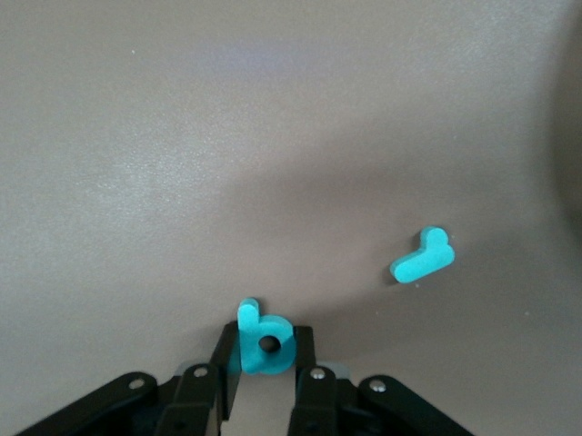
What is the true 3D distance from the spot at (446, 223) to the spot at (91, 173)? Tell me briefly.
A string stretched from the spot at (446, 223) to the spot at (91, 173) would measure 0.154 m.
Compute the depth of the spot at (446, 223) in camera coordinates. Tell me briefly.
The spot at (446, 223) sits 0.148 m from the camera.
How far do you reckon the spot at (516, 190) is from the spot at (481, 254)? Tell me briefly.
The real-world distance between the spot at (516, 190) and the spot at (481, 254) is approximately 0.030 m.
